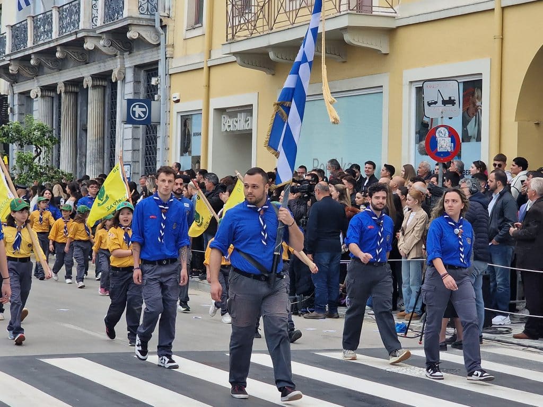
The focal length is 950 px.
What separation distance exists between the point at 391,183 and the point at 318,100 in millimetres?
5987

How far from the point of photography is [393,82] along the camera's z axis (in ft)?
58.1

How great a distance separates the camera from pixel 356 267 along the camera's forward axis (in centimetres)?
1020

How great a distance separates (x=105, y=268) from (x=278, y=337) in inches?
344

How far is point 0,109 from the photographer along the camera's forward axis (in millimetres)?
30297

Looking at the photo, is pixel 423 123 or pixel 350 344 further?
pixel 423 123

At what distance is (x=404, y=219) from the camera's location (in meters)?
13.1

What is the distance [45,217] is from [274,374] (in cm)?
1266

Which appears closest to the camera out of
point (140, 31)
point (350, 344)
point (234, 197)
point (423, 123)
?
point (350, 344)

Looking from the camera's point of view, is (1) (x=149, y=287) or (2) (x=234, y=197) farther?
(2) (x=234, y=197)

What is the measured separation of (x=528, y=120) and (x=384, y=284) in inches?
246

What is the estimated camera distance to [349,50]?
1880 cm

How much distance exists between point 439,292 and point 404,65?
8.86 metres

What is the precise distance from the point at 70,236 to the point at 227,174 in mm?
6782

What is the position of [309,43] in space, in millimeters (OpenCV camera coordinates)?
(363, -1508, 8953)

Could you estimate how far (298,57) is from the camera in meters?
8.88

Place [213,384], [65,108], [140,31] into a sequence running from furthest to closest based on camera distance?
[65,108], [140,31], [213,384]

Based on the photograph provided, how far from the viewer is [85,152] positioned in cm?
3144

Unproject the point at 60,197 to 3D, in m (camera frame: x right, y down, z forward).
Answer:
(-5.06, -0.13, 22.75)

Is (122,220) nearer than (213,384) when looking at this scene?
No

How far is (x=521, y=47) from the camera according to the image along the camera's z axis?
1508 cm

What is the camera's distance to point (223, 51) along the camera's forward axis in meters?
21.1

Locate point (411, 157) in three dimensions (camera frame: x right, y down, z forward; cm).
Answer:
(255, -83, 1723)
